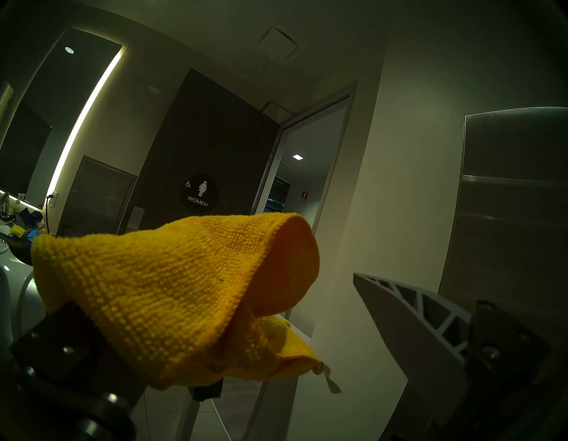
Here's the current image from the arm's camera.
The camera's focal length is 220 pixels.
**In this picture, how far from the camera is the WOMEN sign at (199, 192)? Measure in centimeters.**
I'd say 163.5 centimeters.

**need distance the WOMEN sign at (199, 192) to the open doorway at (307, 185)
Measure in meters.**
Somewhere around 2.713 meters.

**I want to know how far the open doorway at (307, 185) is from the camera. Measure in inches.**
Close to 159.9 inches.

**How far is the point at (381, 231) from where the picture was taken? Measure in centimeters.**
It's roughly 51.4 centimeters from the lens.

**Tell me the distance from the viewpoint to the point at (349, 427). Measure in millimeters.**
Around 389 millimeters.

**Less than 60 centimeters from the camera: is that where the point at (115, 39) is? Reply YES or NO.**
NO

